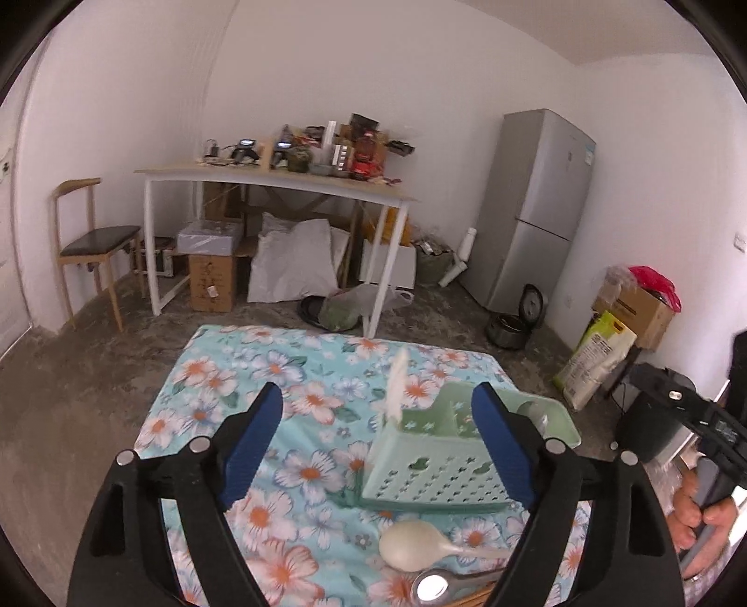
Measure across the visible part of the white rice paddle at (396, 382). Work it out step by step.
True span ≈ 5.2 cm
Edges: (391, 421), (402, 348)
Span in pixels = √((402 - 391)² + (421 - 348)²) = 74 px
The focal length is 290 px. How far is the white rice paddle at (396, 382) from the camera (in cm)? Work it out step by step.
Depth = focal length · true span / span in pixels = 290 · 5.2 / 74 = 20.4 cm
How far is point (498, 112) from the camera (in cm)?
176.6
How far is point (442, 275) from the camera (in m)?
2.178
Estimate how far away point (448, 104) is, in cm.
174.0
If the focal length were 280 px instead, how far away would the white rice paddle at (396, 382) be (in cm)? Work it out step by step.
Depth = focal length · true span / span in pixels = 280 · 5.2 / 74 = 19.7 cm
